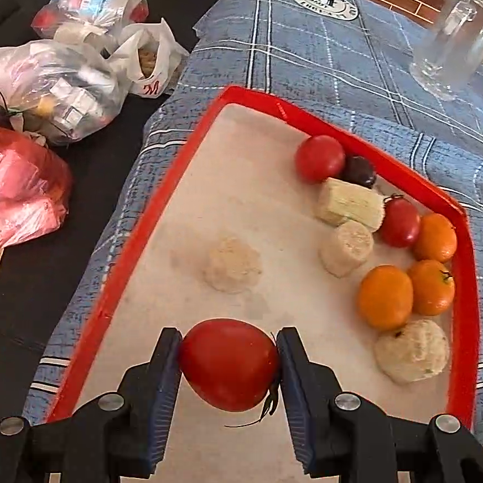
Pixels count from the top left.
Width-wise, the red tomato near (228, 359) comes in at 32 mm.
The distance from the camera to the red tomato near (228, 359) is 103 mm.
